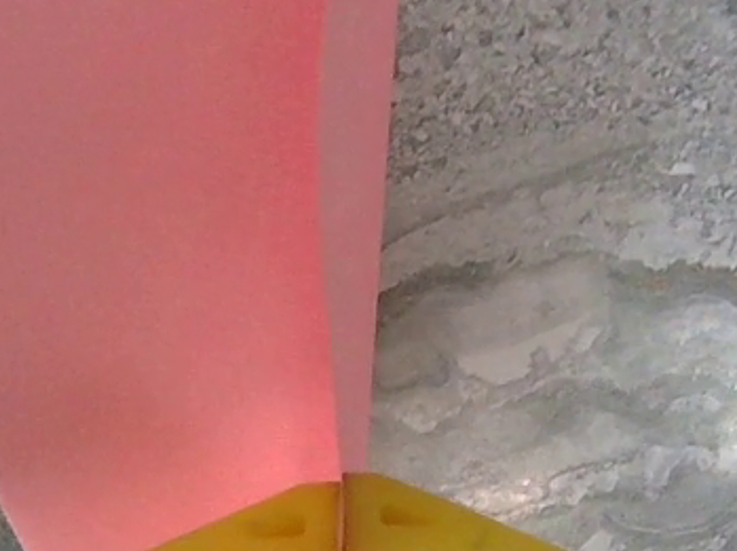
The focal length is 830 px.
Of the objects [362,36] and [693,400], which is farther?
[693,400]

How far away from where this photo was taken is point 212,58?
10.1 centimetres

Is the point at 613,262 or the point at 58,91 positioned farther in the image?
the point at 613,262

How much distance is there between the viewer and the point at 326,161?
0.11m

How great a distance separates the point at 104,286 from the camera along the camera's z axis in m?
0.11

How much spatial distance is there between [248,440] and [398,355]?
24 millimetres

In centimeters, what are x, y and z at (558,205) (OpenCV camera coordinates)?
(2.7, -1.0, 11.8)

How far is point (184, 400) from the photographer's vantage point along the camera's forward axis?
113 mm

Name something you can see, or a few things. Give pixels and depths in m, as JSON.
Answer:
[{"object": "paper plane", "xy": [123, 125], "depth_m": 0.102}]

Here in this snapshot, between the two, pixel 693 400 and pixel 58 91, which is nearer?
pixel 58 91

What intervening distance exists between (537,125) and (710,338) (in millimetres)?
42

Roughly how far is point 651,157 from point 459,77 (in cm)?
3.0

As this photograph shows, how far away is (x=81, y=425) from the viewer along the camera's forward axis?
0.11m

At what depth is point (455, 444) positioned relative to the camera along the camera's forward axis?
0.12 meters

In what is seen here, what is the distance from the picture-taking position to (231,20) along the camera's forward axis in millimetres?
100

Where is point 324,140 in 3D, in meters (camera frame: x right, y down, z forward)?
(-0.006, -0.018, 0.107)

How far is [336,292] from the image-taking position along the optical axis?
114 millimetres

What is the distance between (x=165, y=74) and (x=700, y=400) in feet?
0.30
